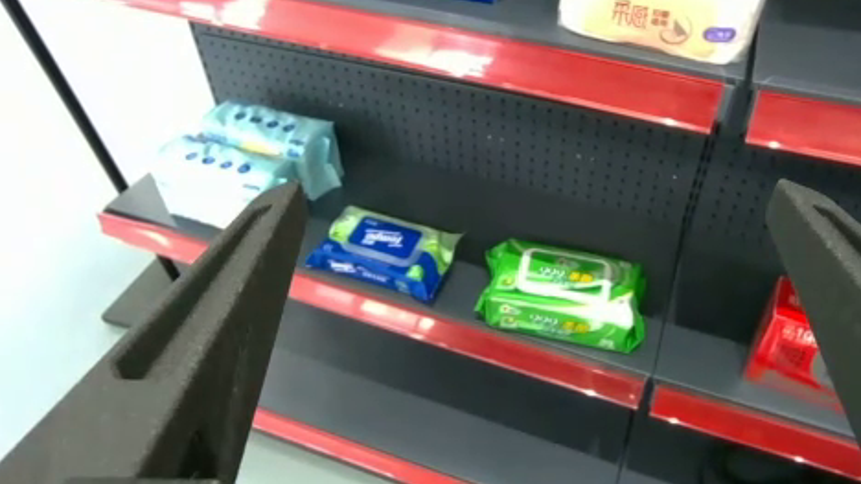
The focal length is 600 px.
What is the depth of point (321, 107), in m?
0.928
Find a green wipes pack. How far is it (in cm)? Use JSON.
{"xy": [563, 295], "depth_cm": 69.3}
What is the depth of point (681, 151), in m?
0.769
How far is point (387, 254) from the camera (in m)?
0.756
